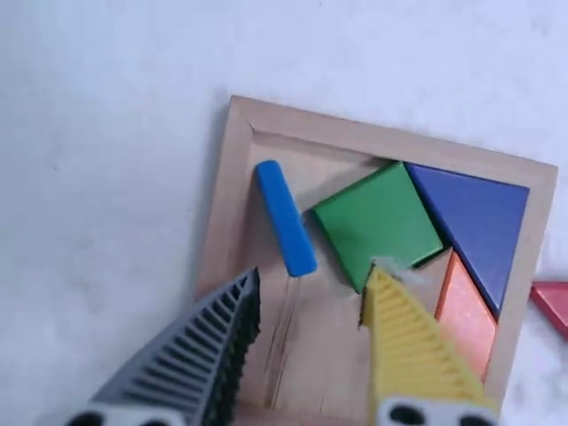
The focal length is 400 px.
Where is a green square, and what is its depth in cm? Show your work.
Location: (377, 223)
Edges: (335, 251), (422, 204)
Apparent span = √((422 - 335)² + (251 - 204)²) = 99 px
Real span ≈ 3.4 cm
Distance = focal length × real span / apparent span = 400 × 3.4 / 99 = 13.7 cm
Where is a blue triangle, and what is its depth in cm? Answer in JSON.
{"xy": [475, 223], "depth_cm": 14.1}
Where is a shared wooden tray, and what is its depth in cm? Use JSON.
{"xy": [222, 177], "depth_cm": 13.7}
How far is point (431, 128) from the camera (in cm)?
14.8
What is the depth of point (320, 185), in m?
0.144
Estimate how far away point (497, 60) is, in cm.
14.8
